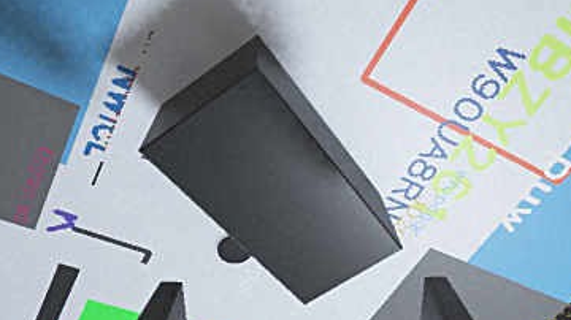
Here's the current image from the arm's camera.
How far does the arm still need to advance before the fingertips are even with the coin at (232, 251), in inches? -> ~3.5 inches
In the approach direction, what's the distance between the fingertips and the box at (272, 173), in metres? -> ~0.039 metres
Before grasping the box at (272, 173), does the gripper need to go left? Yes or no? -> Yes
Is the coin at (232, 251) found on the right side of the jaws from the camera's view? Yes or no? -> No
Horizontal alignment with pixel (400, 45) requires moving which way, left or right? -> Right
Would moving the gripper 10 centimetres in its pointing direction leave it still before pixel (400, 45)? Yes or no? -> No
